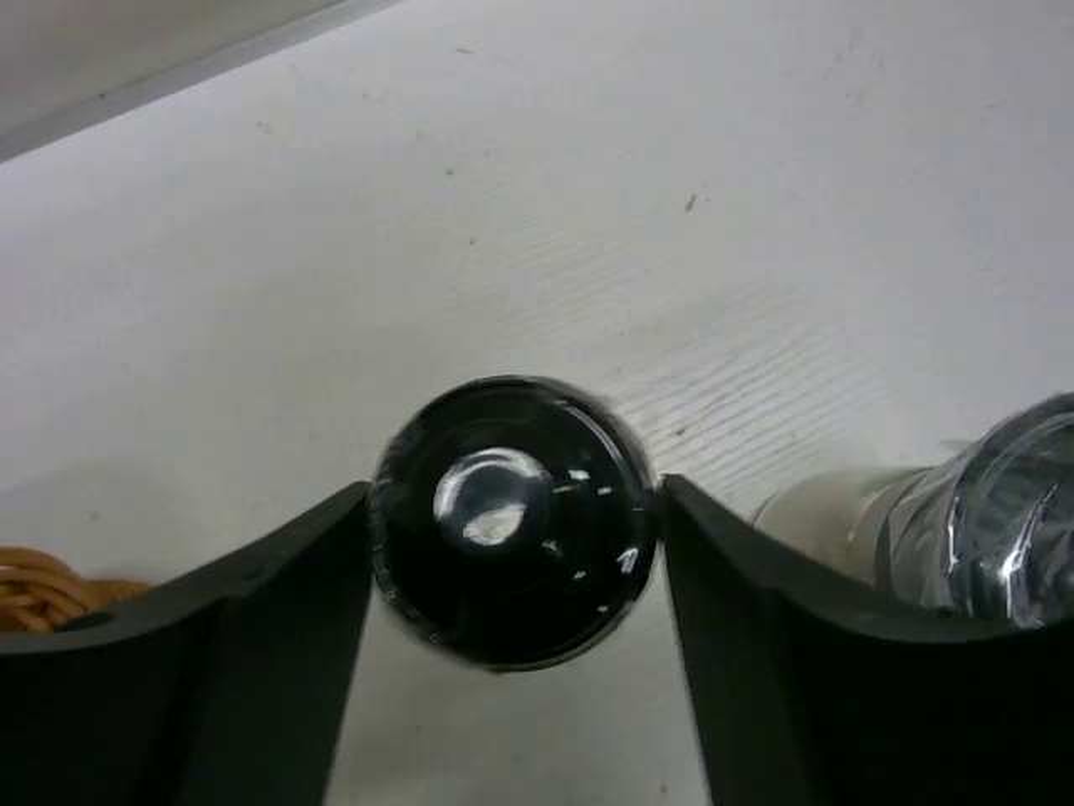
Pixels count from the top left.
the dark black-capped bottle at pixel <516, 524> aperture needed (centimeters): 5
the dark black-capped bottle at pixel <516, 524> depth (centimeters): 12
